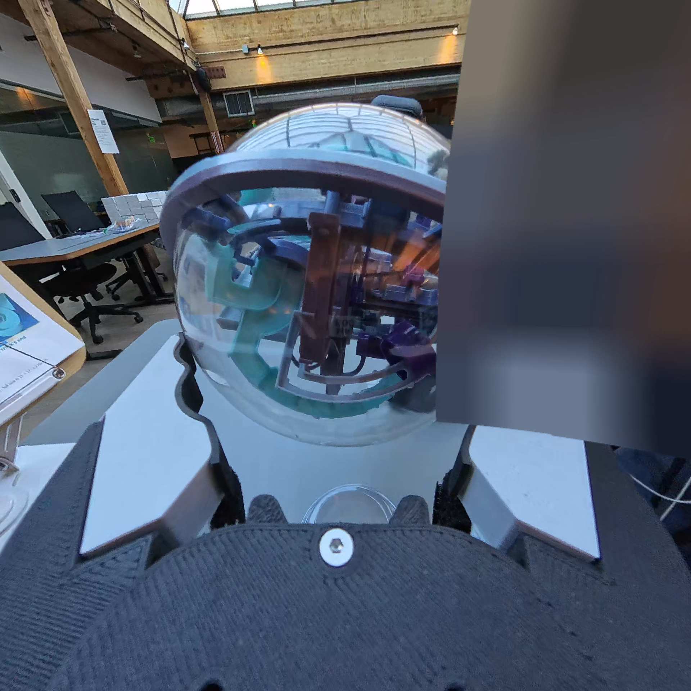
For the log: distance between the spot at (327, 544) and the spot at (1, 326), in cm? I'd say 46.7 centimetres.
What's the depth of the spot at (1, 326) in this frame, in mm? It's about 321 millimetres away.
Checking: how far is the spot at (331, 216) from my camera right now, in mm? Around 81 millimetres.
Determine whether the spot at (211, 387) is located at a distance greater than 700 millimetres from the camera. no
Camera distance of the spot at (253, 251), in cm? 9.1 centimetres or so.
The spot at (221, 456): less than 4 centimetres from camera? no
